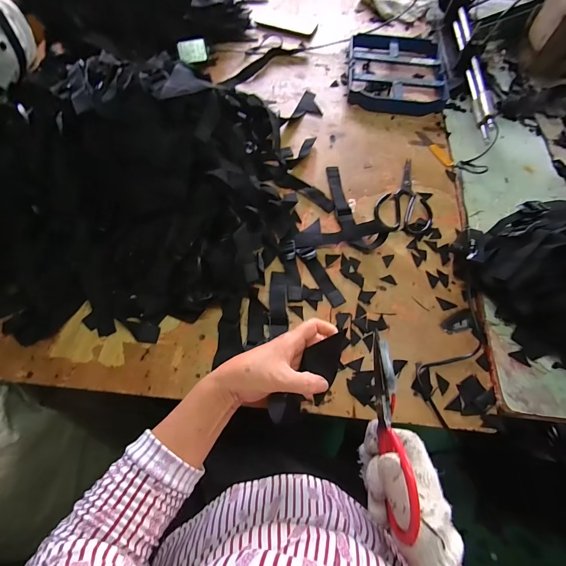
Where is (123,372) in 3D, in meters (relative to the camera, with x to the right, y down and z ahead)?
(-0.235, 0.131, 0.462)

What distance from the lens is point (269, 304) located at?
1.646 feet

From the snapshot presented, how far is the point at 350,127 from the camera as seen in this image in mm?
690

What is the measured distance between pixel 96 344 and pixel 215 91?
1.380 feet

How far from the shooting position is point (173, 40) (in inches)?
28.87

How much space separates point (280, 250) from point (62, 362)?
0.377 meters

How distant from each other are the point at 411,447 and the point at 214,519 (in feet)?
0.802

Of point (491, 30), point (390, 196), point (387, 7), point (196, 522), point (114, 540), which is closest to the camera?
point (114, 540)

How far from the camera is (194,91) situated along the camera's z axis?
45.8 cm

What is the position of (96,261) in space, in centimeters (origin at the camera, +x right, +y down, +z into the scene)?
(-29.7, -3.3, 50.0)

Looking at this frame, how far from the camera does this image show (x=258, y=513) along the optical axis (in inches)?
13.90

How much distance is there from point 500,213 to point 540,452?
78.3 centimetres

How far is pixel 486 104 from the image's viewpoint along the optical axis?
2.092 ft

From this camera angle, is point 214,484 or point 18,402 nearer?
point 214,484

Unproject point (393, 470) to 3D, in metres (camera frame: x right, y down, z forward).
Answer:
(0.107, 0.182, 0.305)

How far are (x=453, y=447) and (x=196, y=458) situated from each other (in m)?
0.991

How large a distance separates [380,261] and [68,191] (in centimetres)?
52.0

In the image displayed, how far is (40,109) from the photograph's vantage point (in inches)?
18.44

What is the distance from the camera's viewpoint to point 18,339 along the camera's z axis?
18.73 inches

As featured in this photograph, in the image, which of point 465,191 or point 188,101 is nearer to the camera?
point 188,101

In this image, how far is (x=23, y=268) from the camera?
1.610 ft

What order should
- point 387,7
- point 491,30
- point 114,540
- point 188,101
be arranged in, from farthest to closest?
point 387,7, point 491,30, point 188,101, point 114,540
